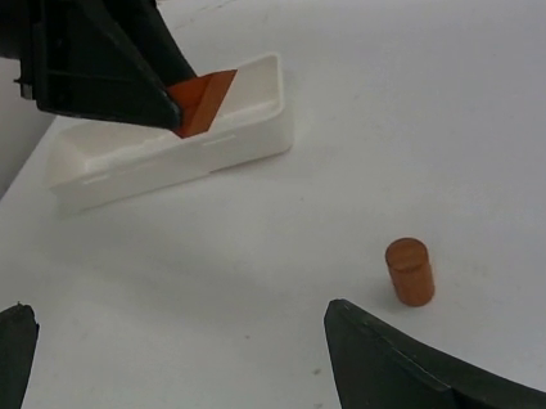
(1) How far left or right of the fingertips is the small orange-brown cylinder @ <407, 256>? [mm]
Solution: 152 mm right
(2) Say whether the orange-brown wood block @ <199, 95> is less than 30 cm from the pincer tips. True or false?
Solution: True
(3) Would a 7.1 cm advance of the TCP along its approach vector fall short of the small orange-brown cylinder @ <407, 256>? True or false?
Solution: True
